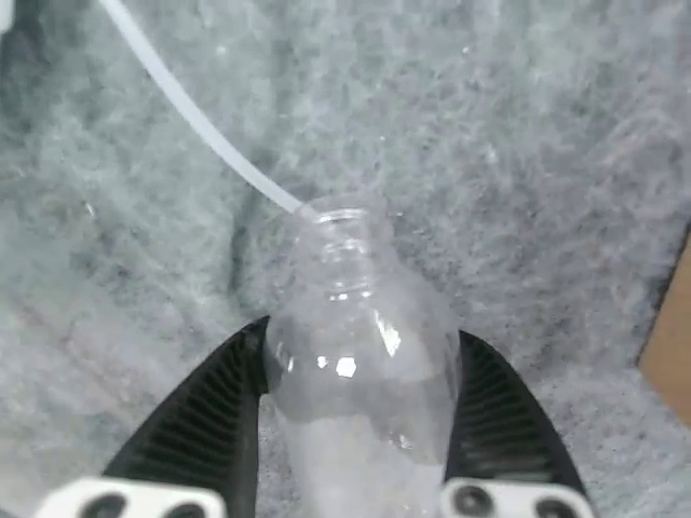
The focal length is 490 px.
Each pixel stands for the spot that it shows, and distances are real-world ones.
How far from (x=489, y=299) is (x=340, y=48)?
7.1 centimetres

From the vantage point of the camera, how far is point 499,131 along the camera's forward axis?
10.8 cm

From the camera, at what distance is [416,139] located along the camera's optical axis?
10.7 centimetres

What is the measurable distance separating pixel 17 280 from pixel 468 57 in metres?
0.110

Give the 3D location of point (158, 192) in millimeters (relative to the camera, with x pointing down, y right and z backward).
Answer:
(-15, -43, -105)

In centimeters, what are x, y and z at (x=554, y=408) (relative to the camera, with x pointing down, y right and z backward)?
(4.4, 5.9, -14.5)

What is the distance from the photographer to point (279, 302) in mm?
115

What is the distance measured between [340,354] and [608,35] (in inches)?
3.54

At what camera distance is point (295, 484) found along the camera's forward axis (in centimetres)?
14.8

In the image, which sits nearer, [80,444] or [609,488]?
[80,444]

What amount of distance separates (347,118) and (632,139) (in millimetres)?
66

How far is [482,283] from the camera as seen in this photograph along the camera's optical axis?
0.408ft

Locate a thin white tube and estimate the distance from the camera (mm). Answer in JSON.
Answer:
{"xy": [204, 130], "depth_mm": 101}

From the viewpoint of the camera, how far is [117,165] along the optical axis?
10.2cm

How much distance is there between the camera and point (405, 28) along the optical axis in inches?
3.83

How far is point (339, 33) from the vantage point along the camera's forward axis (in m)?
0.096

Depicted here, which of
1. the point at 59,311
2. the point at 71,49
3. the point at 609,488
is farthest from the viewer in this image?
the point at 609,488

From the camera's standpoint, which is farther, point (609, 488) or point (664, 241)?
point (609, 488)
